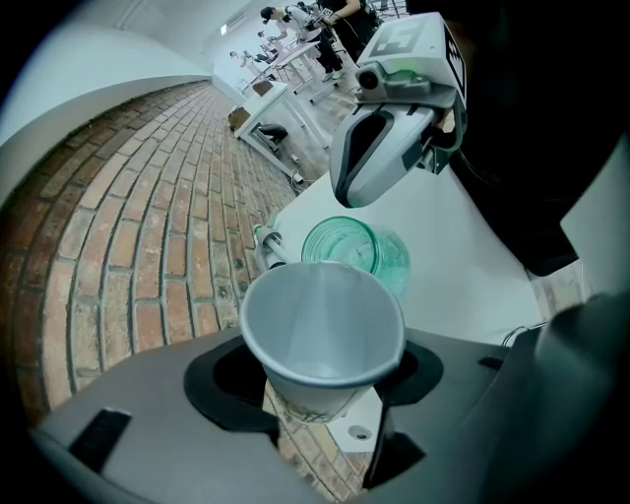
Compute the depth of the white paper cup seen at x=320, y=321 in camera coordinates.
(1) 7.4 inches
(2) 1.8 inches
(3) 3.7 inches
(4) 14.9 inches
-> (3) 3.7 inches
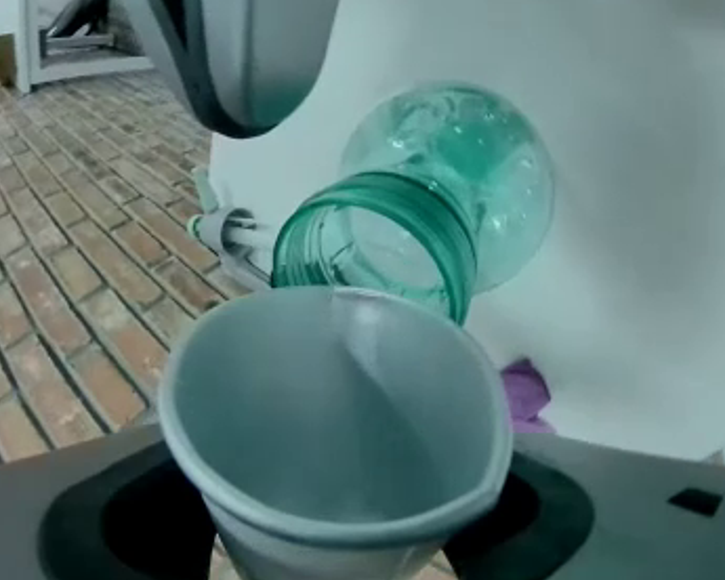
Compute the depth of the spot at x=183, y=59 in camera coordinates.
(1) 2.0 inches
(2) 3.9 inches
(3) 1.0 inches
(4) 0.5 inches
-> (1) 2.0 inches
